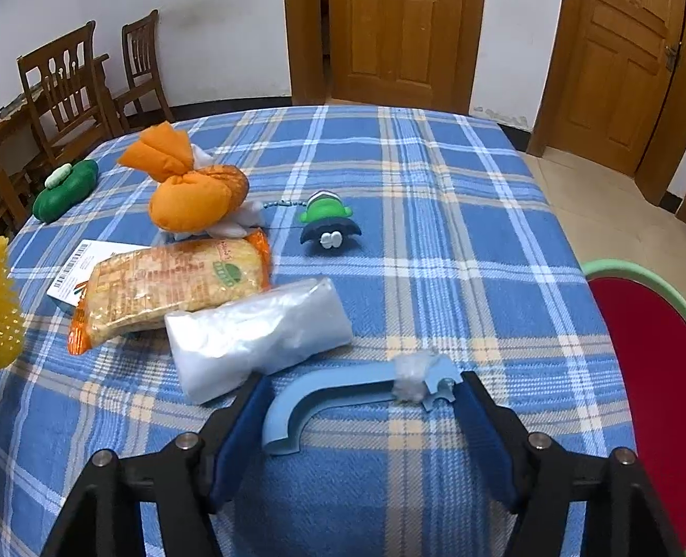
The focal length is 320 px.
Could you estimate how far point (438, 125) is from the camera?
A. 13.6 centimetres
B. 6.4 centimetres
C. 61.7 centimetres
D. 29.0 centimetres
D
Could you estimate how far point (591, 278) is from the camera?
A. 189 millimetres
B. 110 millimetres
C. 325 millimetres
A
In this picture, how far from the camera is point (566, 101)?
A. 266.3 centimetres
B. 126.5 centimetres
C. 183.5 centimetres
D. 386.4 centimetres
B
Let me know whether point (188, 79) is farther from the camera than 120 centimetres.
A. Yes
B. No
A
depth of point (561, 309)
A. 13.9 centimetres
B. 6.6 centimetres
A
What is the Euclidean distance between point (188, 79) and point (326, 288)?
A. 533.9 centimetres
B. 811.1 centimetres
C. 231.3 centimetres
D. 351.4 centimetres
C
